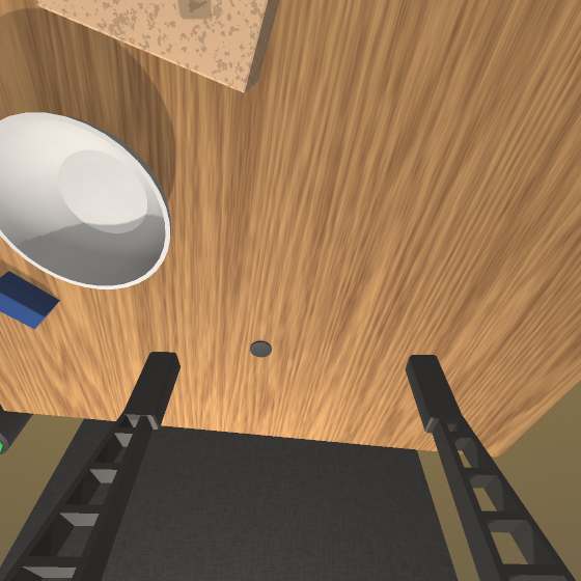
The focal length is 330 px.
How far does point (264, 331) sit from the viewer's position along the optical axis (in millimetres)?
313

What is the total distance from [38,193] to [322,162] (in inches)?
7.60

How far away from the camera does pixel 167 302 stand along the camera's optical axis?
0.293 metres

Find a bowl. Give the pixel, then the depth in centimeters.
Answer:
(80, 202), 23.5 centimeters

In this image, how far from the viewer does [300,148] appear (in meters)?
0.217

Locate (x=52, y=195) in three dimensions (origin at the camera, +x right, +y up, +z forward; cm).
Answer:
(-16.5, 6.6, 22.8)

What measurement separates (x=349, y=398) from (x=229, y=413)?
0.466 ft

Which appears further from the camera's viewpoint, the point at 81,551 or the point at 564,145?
the point at 81,551

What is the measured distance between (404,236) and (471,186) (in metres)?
0.055

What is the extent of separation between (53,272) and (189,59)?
0.176 m

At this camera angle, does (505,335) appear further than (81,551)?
No

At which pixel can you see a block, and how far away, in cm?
[24,300], 26.8 cm

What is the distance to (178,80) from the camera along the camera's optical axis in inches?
7.67

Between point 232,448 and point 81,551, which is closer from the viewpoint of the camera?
point 81,551

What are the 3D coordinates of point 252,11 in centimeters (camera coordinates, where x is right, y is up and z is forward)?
(-1.4, 10.3, 12.2)

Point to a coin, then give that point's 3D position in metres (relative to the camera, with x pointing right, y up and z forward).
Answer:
[260,349], at (-0.029, -0.058, 0.325)

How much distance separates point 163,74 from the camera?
0.633 feet

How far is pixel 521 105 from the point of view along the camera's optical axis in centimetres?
20.2

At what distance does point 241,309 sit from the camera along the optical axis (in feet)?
0.977

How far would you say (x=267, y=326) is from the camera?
310 millimetres
